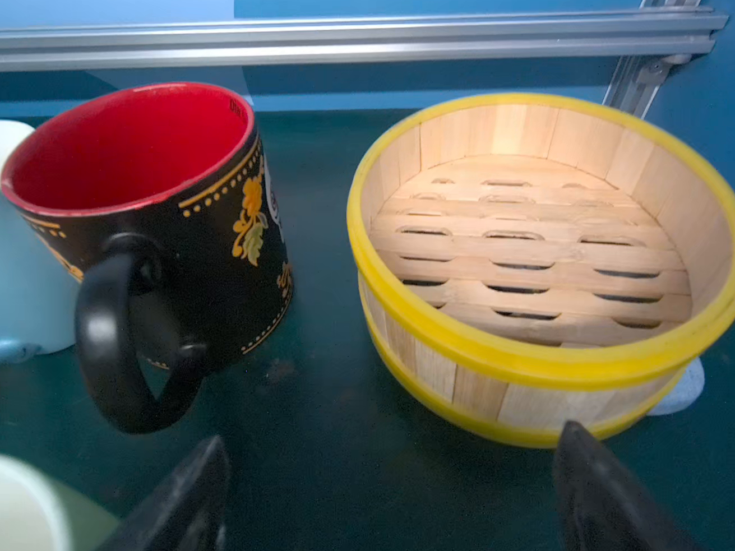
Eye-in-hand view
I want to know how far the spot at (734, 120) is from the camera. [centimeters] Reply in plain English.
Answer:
The spot at (734, 120) has a depth from the camera of 28.4cm.
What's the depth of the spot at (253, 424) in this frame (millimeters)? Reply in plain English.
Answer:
In this image, the depth of the spot at (253, 424) is roughly 199mm.
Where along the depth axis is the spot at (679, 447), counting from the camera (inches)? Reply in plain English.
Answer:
From where the picture was taken, the spot at (679, 447) is about 7.5in away.
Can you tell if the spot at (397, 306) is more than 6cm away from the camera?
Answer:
yes
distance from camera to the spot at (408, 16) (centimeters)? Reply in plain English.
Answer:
The depth of the spot at (408, 16) is 34.1cm.
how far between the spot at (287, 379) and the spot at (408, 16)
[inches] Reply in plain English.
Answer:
distance from the spot at (287, 379) to the spot at (408, 16) is roughly 12.6in
